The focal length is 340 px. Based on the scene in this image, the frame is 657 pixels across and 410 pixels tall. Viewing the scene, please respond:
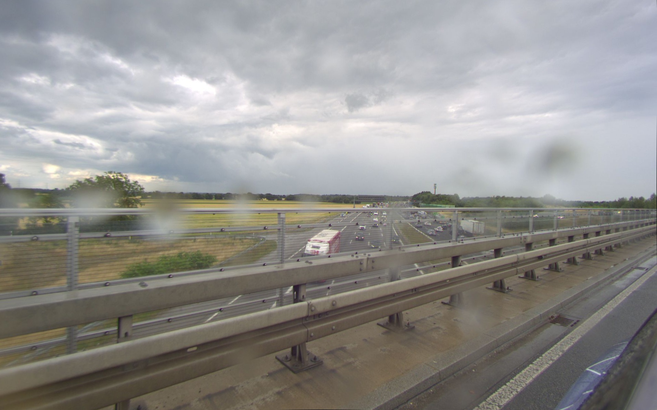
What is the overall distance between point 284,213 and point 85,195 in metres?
81.1

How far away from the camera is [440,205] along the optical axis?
629cm

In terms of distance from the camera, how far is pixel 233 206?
355 centimetres

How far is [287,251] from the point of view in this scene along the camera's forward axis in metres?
54.4

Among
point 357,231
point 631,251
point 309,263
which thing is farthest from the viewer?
point 309,263

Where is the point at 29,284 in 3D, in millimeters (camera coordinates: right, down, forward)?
(-30428, 8301, 35073)

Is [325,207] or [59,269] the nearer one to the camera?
[325,207]

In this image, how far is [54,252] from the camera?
5200 cm

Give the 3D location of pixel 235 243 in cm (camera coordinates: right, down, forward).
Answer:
(-1693, 788, 6495)

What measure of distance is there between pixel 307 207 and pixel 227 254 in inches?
1972

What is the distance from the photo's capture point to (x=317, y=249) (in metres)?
36.3

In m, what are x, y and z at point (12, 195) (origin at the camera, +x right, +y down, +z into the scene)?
(-61.86, -1.04, 67.51)

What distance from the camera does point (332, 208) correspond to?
14.7ft

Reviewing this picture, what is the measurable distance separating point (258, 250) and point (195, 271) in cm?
1686

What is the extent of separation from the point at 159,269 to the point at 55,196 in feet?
190

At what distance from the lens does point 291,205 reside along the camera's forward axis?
400 cm

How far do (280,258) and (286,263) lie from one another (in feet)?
9.76

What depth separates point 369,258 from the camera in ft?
169

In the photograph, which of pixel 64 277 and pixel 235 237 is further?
pixel 235 237

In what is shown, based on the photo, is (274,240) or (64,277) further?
(274,240)

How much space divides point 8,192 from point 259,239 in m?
50.8

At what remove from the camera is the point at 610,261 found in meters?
8.23

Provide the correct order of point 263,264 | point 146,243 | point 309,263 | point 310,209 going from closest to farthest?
1. point 310,209
2. point 309,263
3. point 263,264
4. point 146,243
